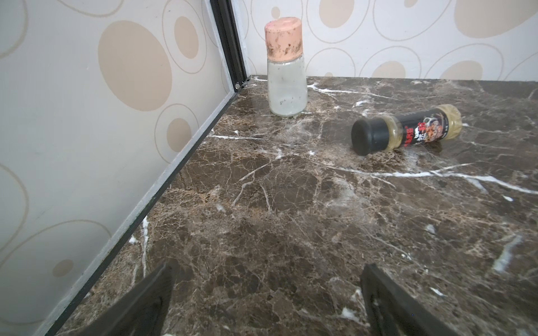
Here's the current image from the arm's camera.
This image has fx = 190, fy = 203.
Question: If the shaker at x=287, y=69 and the spice bottle at x=405, y=131 got mixed up and traded places, where would the shaker at x=287, y=69 sit relative to the spice bottle at x=405, y=131 afterward, right or left?
Answer: Right

Question: If sunlight bounced off a mirror at the shaker at x=287, y=69 and landed on the spice bottle at x=405, y=131, which way in the frame would the reflected light travel, right or left?
Answer: Right

Question: Starting a slow downward pan at the top of the picture, which would a viewer see before the other: the shaker at x=287, y=69 or the spice bottle at x=405, y=131?
Answer: The shaker

Question: If you spun the picture half a turn, which of the spice bottle at x=405, y=131 or the shaker at x=287, y=69 would sit higher in the frame?
Answer: The spice bottle

